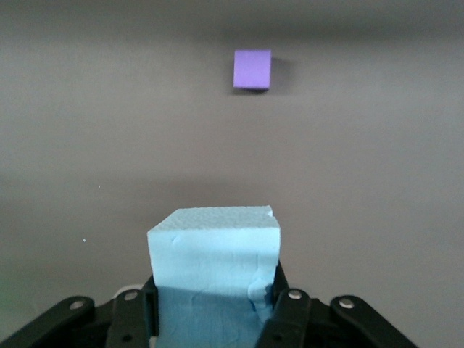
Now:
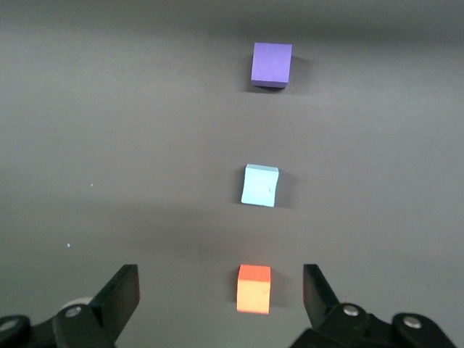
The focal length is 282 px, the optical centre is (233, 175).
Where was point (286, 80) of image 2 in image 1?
[267, 84]
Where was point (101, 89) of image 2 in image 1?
[99, 98]
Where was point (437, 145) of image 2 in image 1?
[418, 138]
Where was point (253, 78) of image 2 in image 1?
[235, 85]
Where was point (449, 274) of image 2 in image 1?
[431, 257]
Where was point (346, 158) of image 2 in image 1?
[330, 153]
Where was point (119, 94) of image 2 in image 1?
[116, 102]
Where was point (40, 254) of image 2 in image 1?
[60, 248]
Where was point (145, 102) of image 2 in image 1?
[140, 109]
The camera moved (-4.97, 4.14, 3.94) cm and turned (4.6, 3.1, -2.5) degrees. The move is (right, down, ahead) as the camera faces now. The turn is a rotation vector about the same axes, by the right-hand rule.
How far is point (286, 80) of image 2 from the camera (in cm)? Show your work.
In image 1: (267, 84)
Lens distortion: small
With the camera's turn undone = (267, 84) rotated by (-4.6, -3.1, 2.5) degrees = (254, 110)
Parallax in x = 254 − 286 = -32 px
Pixels from centre = 254 − 233 = 21 px
Depth = (focal length × move right − pixels from centre × move ahead) / parallax = (282 × (-4.97) − 21 × 3.94) / (-32) = (-1401.54 − 82.74) / (-32) = -1484.28 / (-32) = 46.4 cm
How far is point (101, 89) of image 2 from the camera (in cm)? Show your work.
In image 1: (99, 98)
Lens distortion: small
With the camera's turn undone = (99, 98) rotated by (-4.6, -3.1, 2.5) degrees = (86, 114)
Parallax in y = 114 − 89 = 25 px
Pixels from centre = 114 − 175 = -61 px
Depth = (focal length × move down − pixels from centre × move ahead) / parallax = (282 × 4.14 − (-61) × 3.94) / 25 = (1167.48 − (-240.34)) / 25 = 1407.82 / 25 = 56.3 cm
